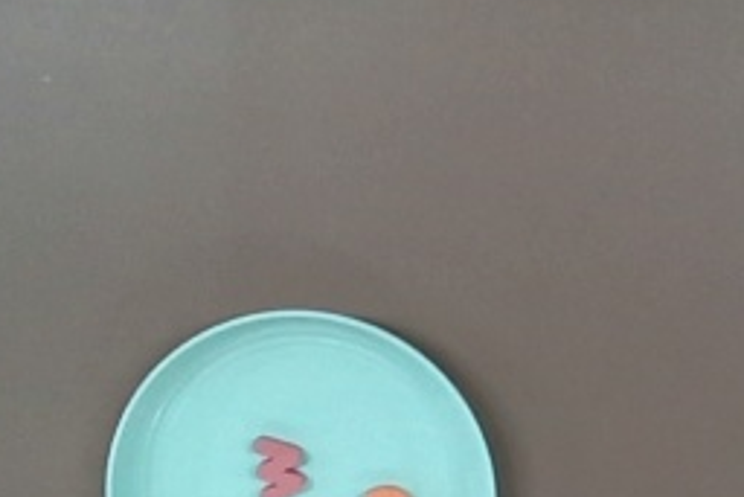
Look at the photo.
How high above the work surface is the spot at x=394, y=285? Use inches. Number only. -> 0
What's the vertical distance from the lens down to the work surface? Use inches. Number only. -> 22
